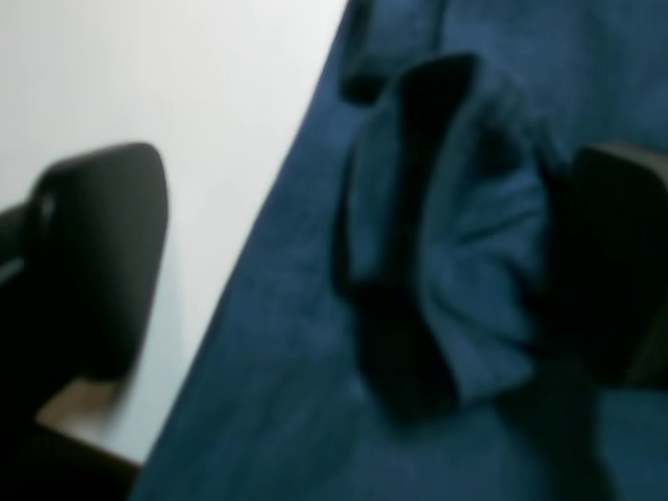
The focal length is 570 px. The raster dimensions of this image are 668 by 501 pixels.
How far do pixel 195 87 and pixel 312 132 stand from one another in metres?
0.030

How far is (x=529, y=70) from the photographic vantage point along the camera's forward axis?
0.382 feet

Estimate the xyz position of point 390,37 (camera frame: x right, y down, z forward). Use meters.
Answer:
(0.012, -0.047, 0.122)

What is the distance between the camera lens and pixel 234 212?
13.1 cm

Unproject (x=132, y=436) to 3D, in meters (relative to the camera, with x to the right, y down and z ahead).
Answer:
(-0.044, 0.040, 0.131)

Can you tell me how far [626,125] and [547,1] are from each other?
3.4cm

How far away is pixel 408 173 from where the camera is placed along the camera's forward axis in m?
0.101

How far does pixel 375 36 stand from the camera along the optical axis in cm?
12.2

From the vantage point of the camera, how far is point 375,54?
122mm

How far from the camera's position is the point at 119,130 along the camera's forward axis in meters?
0.132

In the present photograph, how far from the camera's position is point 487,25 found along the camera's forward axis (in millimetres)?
120

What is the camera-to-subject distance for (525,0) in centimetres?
12.0

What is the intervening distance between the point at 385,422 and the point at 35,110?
10.5 cm

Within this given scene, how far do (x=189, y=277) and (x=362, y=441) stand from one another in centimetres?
5.2

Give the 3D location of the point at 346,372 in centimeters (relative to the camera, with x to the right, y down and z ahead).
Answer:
(0.3, 2.5, 12.2)

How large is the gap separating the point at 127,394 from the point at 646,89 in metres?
0.130

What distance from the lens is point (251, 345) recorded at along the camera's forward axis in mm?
123

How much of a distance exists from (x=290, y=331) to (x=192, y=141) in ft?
0.160
